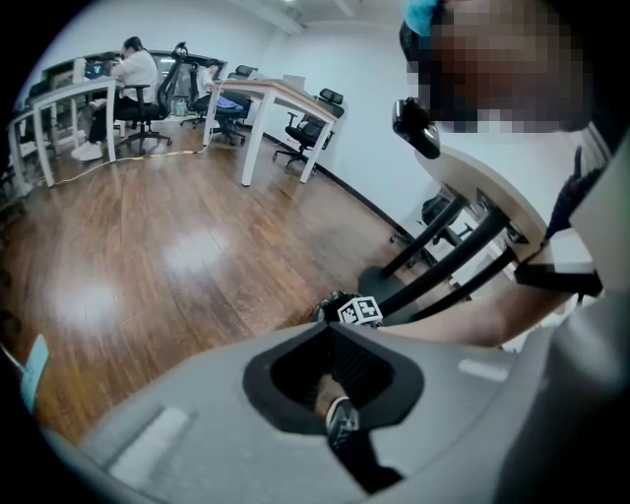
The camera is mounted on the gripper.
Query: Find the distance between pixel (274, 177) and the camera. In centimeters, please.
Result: 129.2
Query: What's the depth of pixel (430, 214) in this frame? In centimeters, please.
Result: 122.4
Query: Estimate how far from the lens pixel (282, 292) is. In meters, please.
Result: 0.591
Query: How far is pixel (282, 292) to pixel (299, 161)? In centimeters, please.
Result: 205.5
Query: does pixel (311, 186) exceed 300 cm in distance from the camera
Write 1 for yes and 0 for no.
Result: 0
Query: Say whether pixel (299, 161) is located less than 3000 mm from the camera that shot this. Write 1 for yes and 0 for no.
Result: 1
